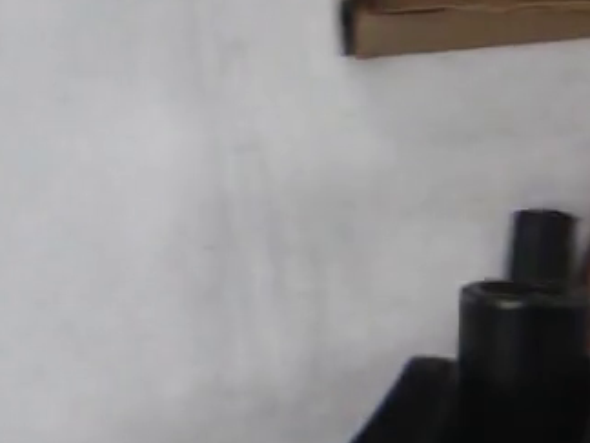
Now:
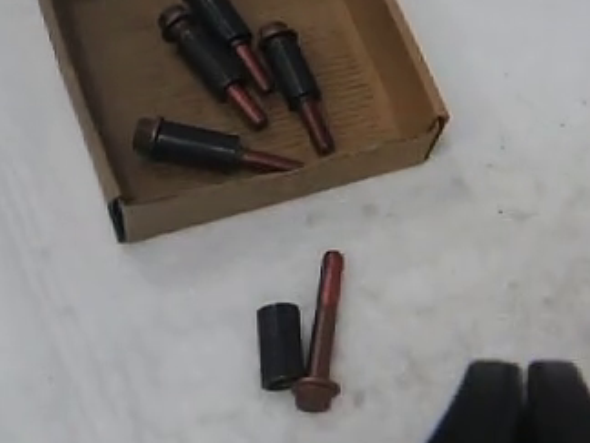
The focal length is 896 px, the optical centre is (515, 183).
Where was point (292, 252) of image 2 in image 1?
[585, 120]
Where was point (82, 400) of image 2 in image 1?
[255, 286]
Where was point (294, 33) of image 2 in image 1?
out of view
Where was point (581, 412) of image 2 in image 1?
on the gripper
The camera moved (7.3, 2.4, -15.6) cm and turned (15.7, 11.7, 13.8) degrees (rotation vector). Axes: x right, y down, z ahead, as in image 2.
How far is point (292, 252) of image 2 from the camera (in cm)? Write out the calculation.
In image 1: (585, 120)
Lens distortion: small
Corrected for the turn = (585, 120) rotated by (-15.7, -11.7, -13.8) degrees = (414, 374)
Disparity in x = 414 - 292 = 122 px
Pixels from centre = 414 - 515 = -101 px
Depth = (focal length · move right - pixels from centre · move ahead) / disparity = (896 · 7.3 - (-101) · (-15.6)) / 122 = (6540.8 - 1575.6) / 122 = 4965.2 / 122 = 40.7 cm
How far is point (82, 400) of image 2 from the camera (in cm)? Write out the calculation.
In image 1: (255, 286)
Lens distortion: small
Corrected for the turn = (255, 286) rotated by (-15.7, -11.7, -13.8) degrees = (80, 667)
Disparity in y = 667 - 400 = 267 px
Pixels from centre = 667 - 183 = 484 px
Depth = (focal length · move down - pixels from centre · move ahead) / disparity = (896 · 2.4 - 484 · (-15.6)) / 267 = (2150.4 - (-7550.4)) / 267 = 9700.8 / 267 = 36.3 cm
